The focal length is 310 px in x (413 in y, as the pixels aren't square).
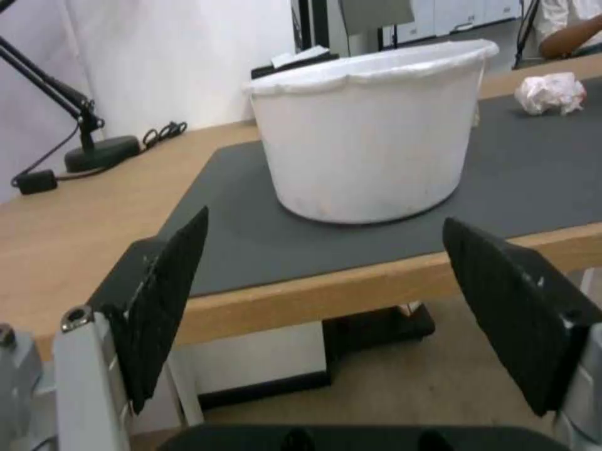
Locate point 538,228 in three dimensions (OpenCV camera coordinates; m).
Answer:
(0.174, 0.002, 0.223)

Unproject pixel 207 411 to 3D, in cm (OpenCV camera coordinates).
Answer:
(-34.8, 51.0, 111.2)

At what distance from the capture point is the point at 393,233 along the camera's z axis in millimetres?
250

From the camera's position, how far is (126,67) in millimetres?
775

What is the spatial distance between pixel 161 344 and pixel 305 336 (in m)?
1.024

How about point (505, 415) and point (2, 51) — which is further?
point (505, 415)

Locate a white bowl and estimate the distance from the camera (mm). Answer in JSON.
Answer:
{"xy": [367, 128], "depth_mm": 220}

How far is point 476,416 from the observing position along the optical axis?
96.5 cm

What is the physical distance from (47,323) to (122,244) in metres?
0.097

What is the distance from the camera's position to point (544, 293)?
0.258 ft

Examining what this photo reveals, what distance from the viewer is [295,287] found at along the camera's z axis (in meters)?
0.226

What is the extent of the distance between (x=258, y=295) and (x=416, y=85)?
0.518 feet

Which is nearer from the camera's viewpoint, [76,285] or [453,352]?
[76,285]

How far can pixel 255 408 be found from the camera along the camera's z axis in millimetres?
1095

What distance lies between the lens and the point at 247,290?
23.1cm

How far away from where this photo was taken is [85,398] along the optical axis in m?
0.063

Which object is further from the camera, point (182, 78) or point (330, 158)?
point (182, 78)

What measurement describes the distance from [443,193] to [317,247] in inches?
4.54
